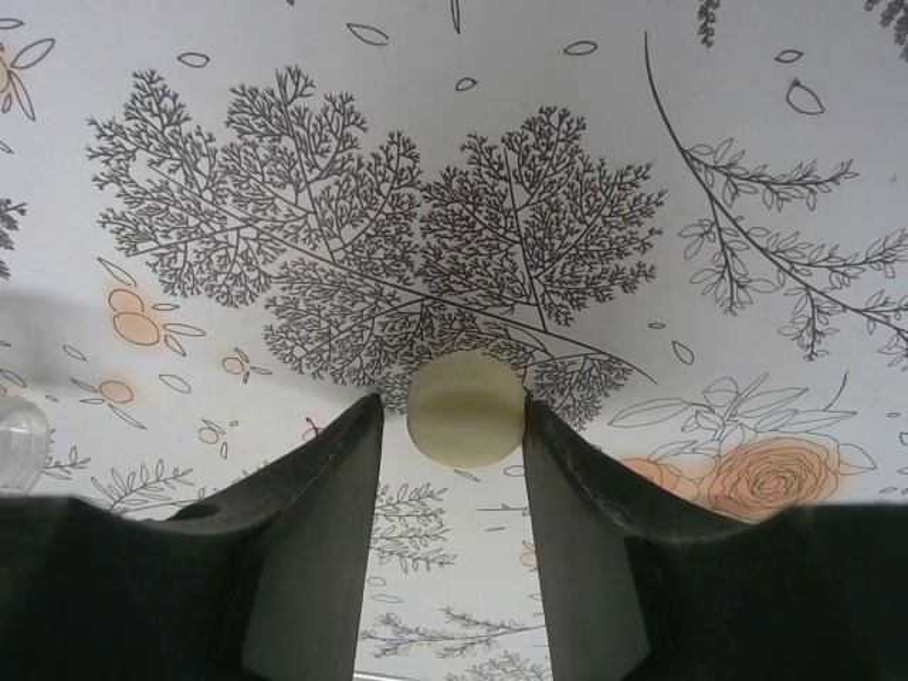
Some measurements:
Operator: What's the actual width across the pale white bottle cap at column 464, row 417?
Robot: Best guess: 0.028 m.
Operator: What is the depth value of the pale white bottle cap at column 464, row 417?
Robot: 0.136 m.
